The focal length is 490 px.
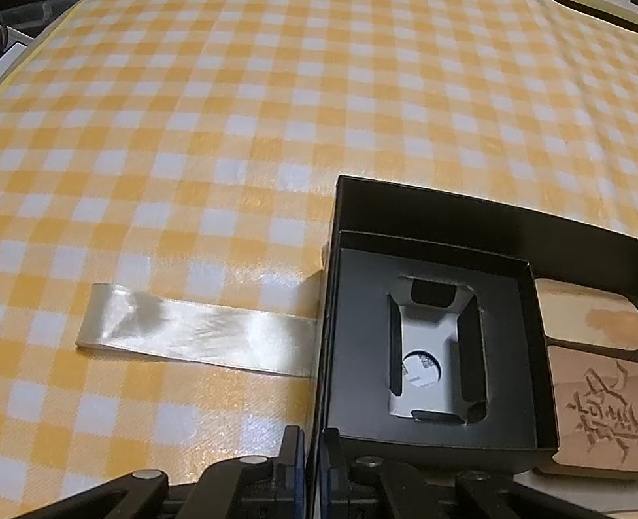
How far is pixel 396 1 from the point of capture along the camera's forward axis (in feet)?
1.491

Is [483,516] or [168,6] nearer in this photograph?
[483,516]

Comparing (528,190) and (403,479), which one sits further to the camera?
(528,190)

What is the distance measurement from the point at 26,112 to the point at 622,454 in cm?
45.2

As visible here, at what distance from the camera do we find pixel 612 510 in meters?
0.194

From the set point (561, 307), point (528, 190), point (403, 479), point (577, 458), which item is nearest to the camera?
point (403, 479)

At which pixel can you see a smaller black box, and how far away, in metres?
(367,338), 0.211 metres

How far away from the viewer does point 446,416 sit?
0.194 metres

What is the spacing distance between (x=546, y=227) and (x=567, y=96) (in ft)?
0.770

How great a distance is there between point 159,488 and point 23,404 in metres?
0.166

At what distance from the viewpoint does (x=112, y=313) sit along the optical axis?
0.229 meters

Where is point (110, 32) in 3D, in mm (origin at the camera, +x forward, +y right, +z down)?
(392, -190, -218)

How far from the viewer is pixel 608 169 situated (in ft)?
1.140

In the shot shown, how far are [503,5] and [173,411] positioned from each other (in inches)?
20.59

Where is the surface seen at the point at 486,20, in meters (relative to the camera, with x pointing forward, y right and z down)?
(0.455, 0.176, -0.259)

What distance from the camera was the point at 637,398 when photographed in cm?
21.7

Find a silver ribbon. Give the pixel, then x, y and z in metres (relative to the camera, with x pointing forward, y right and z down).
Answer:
(197, 328), at (0.235, -0.060, 0.033)

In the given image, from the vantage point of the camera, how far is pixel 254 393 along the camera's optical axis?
0.221 metres

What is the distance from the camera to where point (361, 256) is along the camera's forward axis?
9.29 inches
